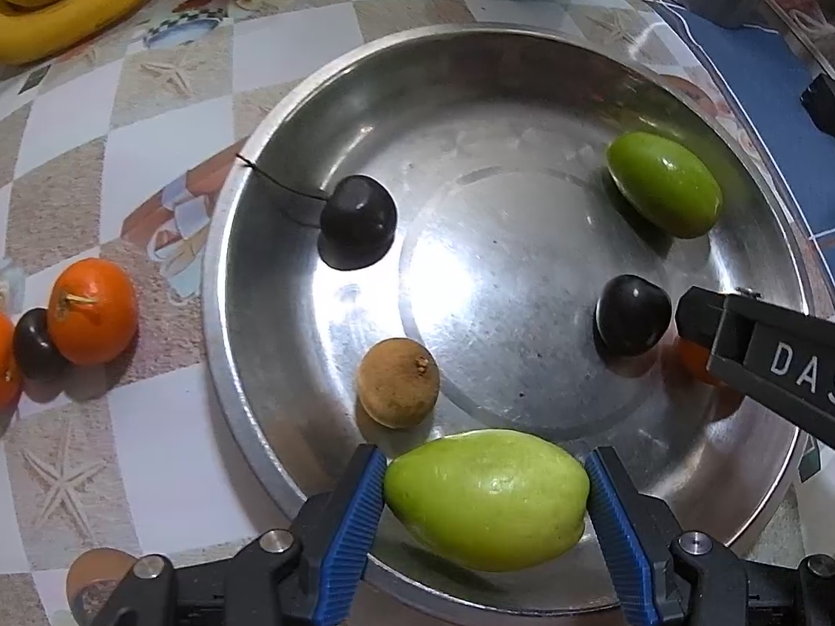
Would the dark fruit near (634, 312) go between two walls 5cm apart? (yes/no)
yes
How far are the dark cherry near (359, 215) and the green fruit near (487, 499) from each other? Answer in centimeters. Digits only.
10.1
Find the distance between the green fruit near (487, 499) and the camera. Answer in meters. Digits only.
0.100
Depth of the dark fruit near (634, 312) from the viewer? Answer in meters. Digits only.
0.157
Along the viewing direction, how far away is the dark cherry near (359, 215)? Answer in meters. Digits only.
0.148
